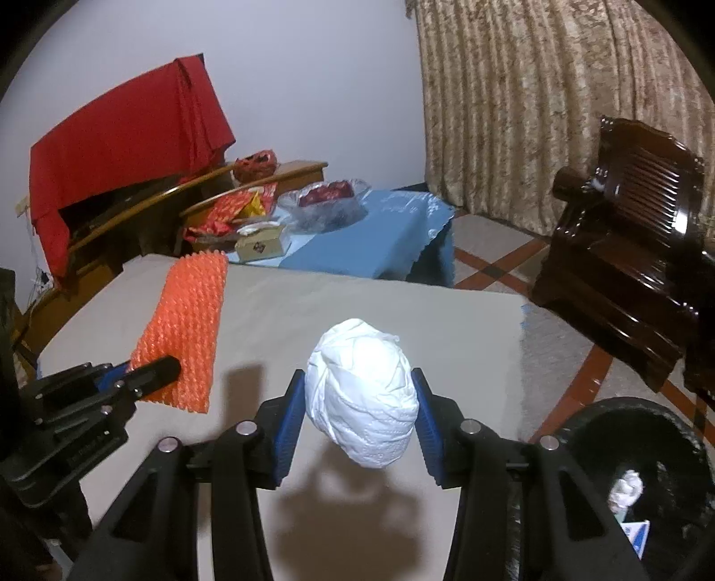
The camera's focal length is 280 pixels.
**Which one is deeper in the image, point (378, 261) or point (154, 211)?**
point (154, 211)

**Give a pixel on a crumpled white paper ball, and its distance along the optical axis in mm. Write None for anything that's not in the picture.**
(362, 393), 97 mm

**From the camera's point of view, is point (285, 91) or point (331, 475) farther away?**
point (285, 91)

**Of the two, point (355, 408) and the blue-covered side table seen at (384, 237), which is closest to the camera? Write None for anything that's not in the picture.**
point (355, 408)

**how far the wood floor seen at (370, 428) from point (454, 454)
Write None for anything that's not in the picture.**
None

